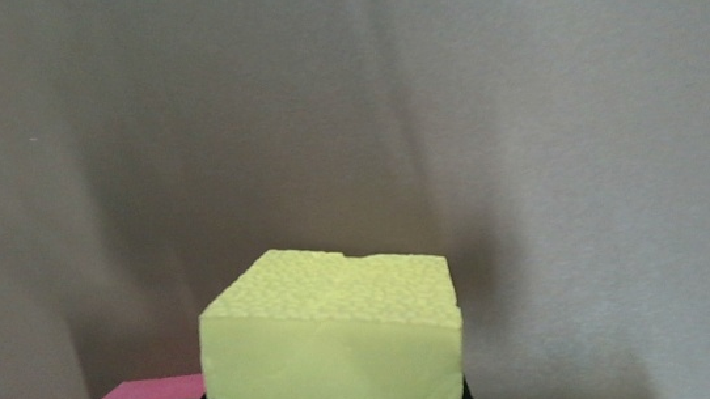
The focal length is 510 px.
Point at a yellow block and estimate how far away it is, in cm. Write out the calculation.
Location: (332, 352)
Edge pixels: (206, 380), (461, 380)
Apparent span = 461 - 206 = 255 px
Real span: about 5.8 cm
Depth = focal length * real span / apparent span = 510 * 5.8 / 255 = 11.6 cm
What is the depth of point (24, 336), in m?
0.20
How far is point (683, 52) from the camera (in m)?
0.15
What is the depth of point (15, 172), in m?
0.19
